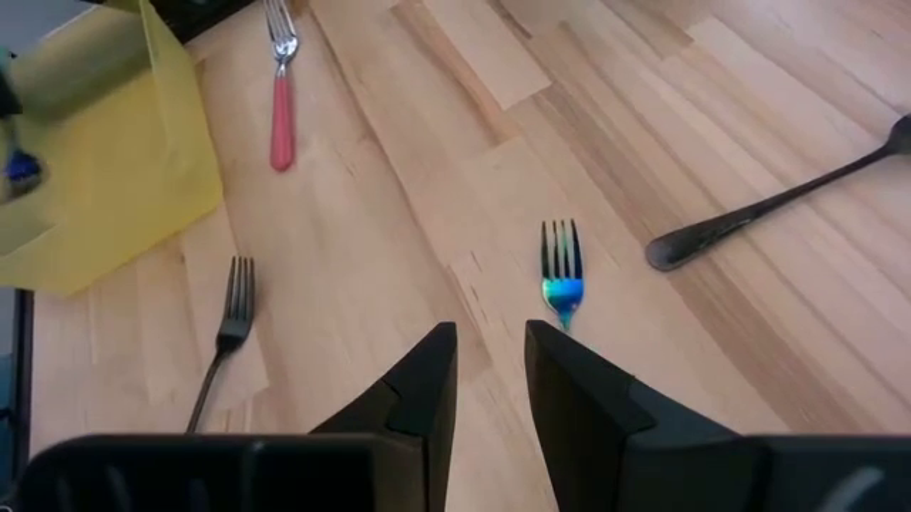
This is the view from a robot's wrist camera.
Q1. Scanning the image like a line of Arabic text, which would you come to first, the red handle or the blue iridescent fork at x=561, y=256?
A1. The blue iridescent fork

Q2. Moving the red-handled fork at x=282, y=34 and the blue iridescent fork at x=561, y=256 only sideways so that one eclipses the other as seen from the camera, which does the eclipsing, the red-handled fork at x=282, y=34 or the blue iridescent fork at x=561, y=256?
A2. The blue iridescent fork

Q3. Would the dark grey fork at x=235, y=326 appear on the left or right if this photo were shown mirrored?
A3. Right

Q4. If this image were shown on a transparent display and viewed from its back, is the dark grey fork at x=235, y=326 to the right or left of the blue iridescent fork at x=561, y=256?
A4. Right

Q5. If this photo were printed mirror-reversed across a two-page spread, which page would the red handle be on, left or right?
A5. Right

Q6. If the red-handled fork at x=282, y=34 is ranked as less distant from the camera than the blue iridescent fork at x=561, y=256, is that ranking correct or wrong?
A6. Wrong

